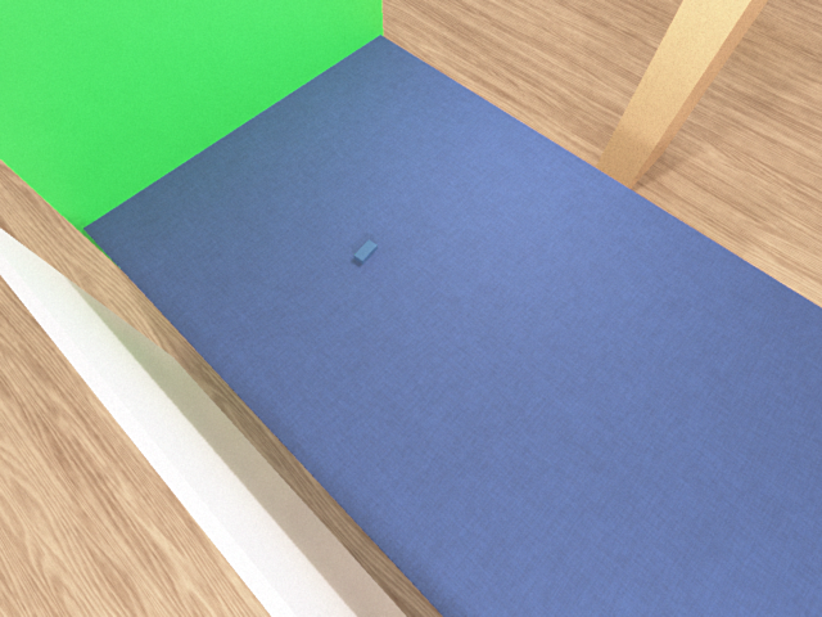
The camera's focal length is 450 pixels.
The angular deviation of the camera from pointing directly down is 26°.
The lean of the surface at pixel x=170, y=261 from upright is 90°.
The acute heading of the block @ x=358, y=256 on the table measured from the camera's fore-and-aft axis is 35°.
